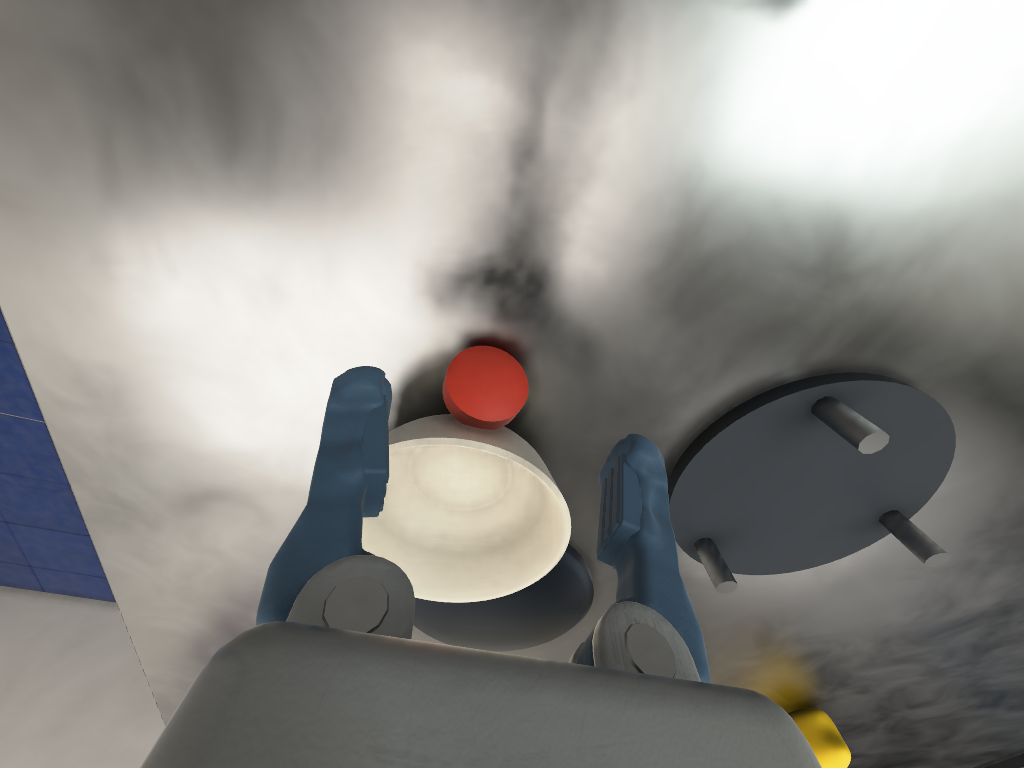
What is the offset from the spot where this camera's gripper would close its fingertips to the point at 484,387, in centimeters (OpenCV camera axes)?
(-0.8, -1.3, 2.8)

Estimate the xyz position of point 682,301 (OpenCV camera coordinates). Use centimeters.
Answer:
(7.5, -3.6, 16.0)

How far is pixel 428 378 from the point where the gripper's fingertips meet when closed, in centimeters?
7.0

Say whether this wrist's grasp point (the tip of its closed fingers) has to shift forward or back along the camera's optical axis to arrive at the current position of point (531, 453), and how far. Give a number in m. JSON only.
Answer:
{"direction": "forward", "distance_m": 0.038}

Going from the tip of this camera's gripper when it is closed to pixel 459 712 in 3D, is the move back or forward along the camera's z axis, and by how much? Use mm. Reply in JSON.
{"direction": "back", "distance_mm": 85}

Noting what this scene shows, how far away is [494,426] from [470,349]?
0.035m

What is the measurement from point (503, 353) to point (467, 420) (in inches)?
1.36

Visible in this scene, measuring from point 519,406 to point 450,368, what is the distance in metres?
0.033

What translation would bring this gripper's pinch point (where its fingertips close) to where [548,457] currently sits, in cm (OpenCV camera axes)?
(2.3, 2.7, 8.1)

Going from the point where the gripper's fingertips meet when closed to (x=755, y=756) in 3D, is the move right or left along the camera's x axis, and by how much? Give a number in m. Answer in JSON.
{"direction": "right", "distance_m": 0.031}

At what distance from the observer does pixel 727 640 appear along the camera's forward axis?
0.303 meters

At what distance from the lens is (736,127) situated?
0.129m

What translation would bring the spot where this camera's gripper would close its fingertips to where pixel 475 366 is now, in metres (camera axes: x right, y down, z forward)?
(-0.012, -0.022, 0.031)

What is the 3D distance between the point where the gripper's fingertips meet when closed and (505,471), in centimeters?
8.4

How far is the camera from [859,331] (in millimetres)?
167

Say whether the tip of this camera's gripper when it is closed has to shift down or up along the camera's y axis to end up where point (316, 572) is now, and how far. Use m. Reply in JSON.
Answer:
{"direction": "down", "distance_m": 0.017}

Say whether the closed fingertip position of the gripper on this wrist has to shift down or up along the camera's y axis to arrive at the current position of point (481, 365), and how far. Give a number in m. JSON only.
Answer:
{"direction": "up", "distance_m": 0.022}

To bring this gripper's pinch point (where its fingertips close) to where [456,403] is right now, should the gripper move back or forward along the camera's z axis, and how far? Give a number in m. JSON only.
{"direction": "forward", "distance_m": 0.024}

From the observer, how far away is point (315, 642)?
39 mm

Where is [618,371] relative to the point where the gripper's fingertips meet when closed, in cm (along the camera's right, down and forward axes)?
(5.4, -2.1, 5.5)
